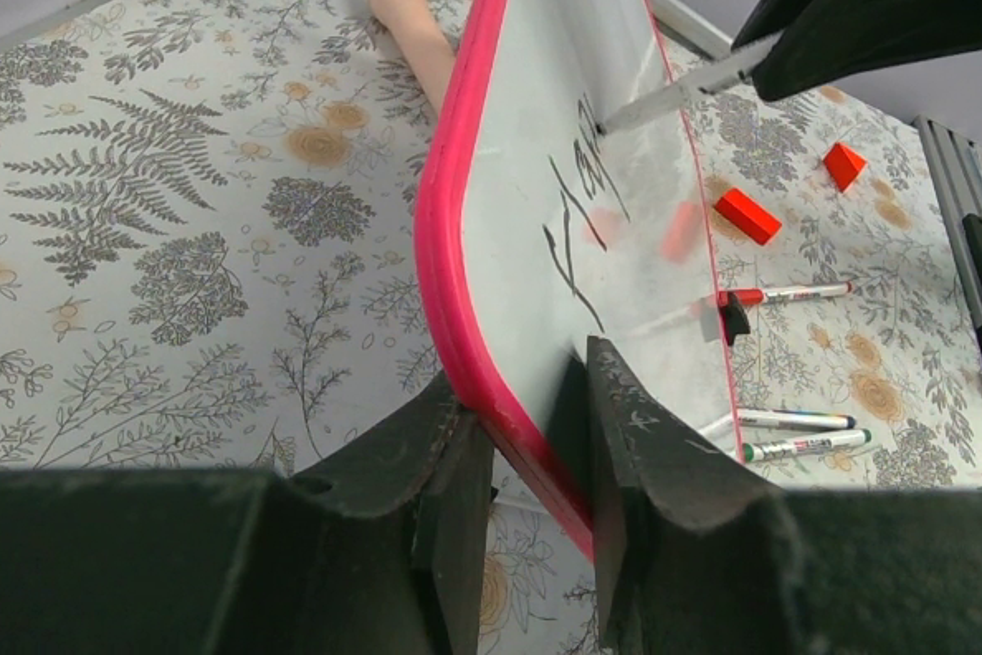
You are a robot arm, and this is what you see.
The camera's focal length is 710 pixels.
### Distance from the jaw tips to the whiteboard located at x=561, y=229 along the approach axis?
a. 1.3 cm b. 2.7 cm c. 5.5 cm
b. 2.7 cm

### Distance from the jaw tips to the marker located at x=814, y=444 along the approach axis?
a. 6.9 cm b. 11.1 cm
b. 11.1 cm

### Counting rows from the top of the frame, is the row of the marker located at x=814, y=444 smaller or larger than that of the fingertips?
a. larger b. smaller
a. larger

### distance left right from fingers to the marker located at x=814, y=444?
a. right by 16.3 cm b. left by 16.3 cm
a. right by 16.3 cm

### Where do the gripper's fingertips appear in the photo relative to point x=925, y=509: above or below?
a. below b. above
b. above

